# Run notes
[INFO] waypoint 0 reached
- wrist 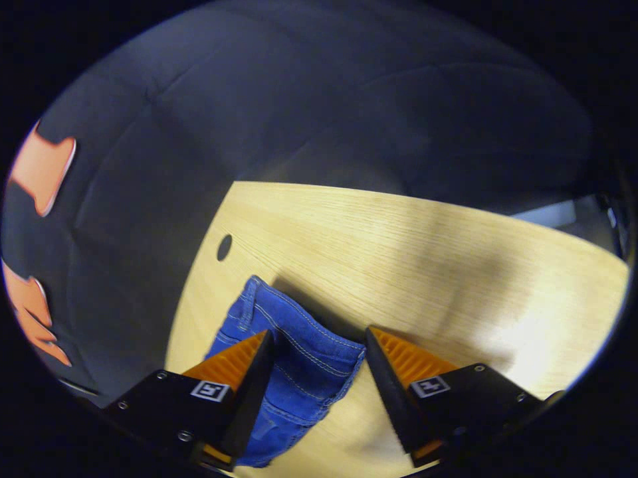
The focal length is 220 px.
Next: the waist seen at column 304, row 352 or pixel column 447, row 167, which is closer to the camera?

the waist seen at column 304, row 352

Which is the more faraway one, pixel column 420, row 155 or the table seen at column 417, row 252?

pixel column 420, row 155

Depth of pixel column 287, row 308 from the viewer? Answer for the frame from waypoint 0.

14.1 cm

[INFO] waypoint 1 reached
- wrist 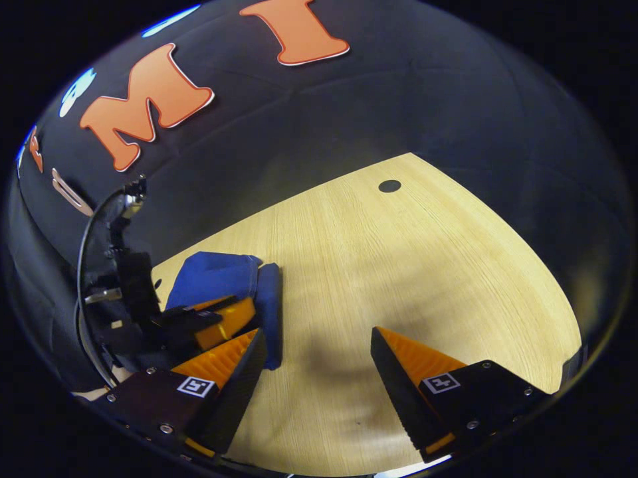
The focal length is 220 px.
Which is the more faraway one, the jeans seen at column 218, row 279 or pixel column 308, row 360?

the jeans seen at column 218, row 279

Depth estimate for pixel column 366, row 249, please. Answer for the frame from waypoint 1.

34.1 cm

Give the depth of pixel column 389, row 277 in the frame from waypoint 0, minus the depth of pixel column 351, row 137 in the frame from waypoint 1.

-32.5 cm

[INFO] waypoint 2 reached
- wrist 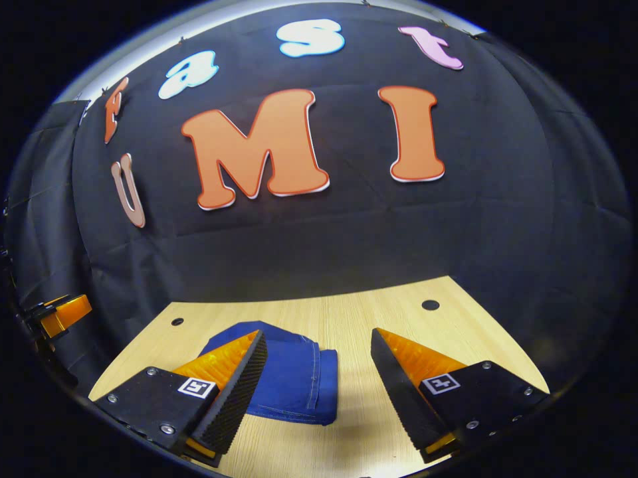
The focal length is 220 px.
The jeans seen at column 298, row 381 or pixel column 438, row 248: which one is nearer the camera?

the jeans seen at column 298, row 381

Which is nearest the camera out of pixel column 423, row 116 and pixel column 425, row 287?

pixel column 423, row 116

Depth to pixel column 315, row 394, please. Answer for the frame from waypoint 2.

28.8 cm

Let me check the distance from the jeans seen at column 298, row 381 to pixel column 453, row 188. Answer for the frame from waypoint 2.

64.5 cm

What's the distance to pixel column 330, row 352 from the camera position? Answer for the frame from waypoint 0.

11.8 cm

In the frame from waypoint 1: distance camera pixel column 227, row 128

38.3 cm

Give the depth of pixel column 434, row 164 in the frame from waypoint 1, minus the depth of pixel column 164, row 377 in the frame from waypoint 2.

46.5 cm

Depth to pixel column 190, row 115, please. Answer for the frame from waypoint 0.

28.8 cm

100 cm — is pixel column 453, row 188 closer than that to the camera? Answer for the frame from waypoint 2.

yes

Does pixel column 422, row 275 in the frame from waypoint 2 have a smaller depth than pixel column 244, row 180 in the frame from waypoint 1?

no

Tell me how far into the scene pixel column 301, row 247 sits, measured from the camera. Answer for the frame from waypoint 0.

21.4 cm

